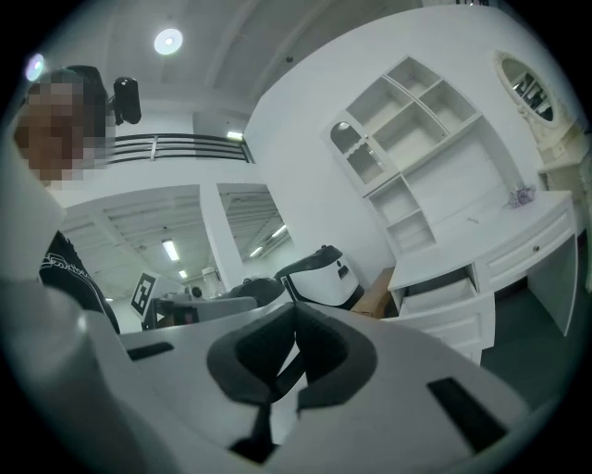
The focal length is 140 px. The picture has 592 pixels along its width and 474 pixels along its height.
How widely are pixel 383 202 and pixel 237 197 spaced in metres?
2.38

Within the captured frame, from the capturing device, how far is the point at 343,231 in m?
1.36

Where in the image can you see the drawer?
[446,298]

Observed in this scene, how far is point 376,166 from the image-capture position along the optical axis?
0.79 metres

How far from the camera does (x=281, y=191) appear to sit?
1.91 meters

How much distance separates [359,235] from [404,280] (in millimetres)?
741

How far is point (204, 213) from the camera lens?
4.649 feet

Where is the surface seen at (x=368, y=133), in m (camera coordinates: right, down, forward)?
(0.497, -0.688, 0.764)

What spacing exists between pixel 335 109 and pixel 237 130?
11.981ft

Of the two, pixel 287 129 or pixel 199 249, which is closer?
pixel 287 129

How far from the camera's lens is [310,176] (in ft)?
4.95

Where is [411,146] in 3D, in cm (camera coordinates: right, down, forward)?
(86.6, -66.1, 76.2)

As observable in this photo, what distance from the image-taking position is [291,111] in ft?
4.80

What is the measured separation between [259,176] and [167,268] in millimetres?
4161

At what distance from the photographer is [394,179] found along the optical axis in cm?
74.1

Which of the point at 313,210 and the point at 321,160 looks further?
the point at 313,210

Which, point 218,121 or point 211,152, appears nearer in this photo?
point 211,152

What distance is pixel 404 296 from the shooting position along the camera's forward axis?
646 mm
